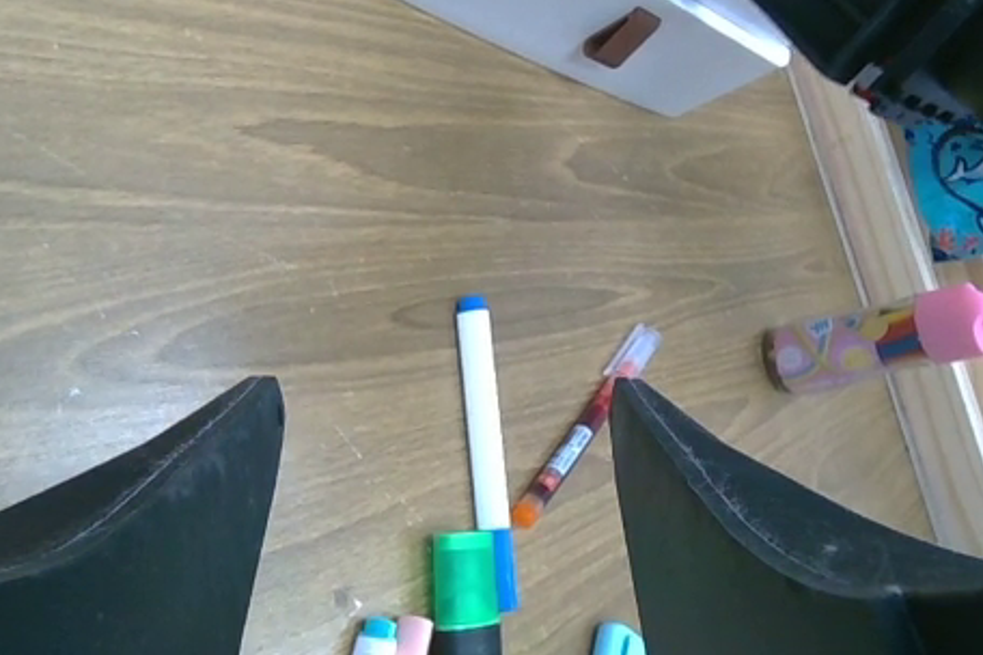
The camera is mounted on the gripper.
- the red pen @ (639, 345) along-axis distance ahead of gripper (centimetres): 17.0
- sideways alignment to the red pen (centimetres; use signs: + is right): +8.7
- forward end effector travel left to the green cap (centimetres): 3.8
